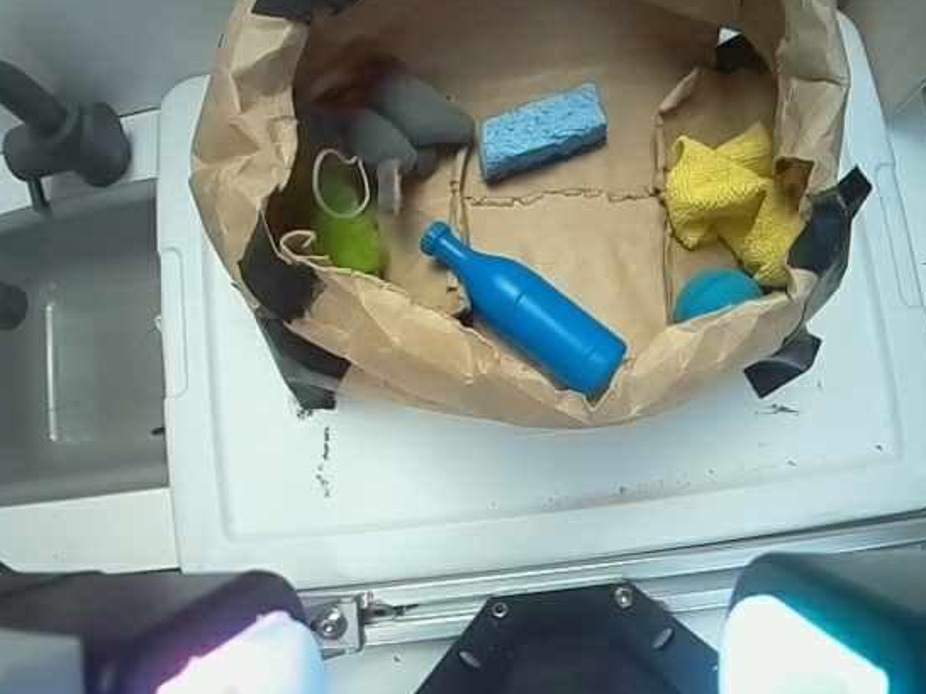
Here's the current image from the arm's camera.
Relative to the camera, the blue sponge seen at [541, 134] sits at a depth of 10.9 inches.
For the blue sponge seen at [541, 134], the width is 1.3 inches.
In the real world, the longest dimension of the blue sponge seen at [541, 134] is about 2.6 inches.
